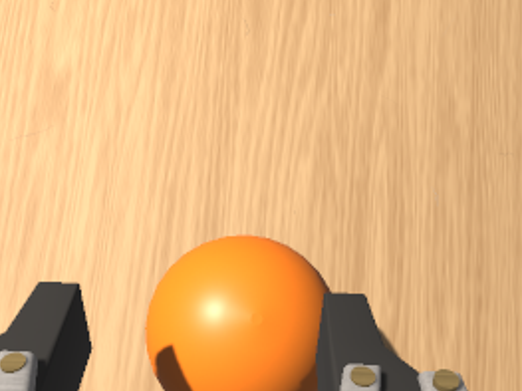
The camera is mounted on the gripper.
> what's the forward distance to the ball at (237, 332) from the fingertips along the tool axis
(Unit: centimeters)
0.8 centimeters
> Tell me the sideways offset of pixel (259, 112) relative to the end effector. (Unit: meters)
right: 0.011 meters
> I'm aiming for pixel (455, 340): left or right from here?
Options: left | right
right
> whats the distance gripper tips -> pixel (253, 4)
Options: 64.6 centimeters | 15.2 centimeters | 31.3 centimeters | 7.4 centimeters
15.2 centimeters
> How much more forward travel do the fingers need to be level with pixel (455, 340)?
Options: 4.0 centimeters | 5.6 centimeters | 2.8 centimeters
5.6 centimeters
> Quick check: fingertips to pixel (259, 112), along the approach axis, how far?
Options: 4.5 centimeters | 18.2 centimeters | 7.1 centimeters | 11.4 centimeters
11.4 centimeters
